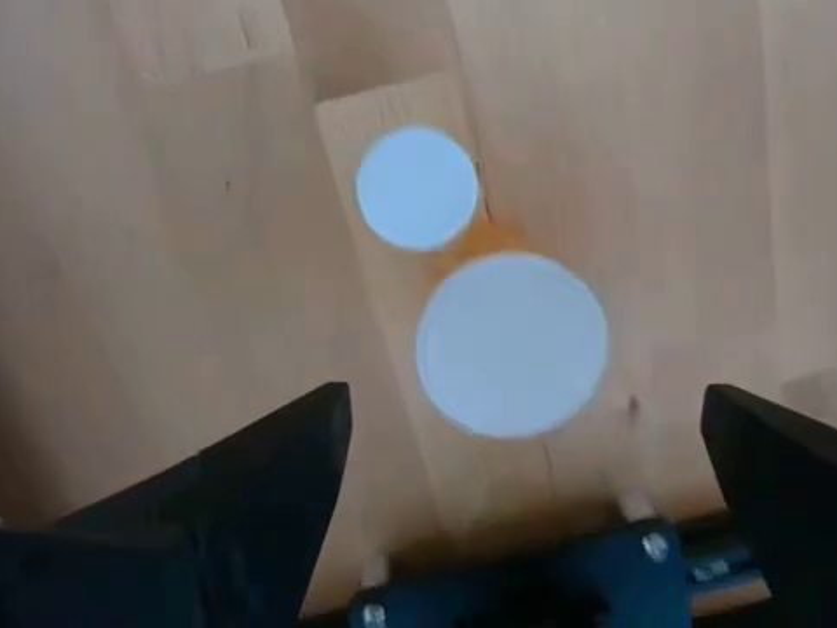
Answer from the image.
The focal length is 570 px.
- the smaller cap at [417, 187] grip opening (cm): 2.6
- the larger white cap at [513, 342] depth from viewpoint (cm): 13.0
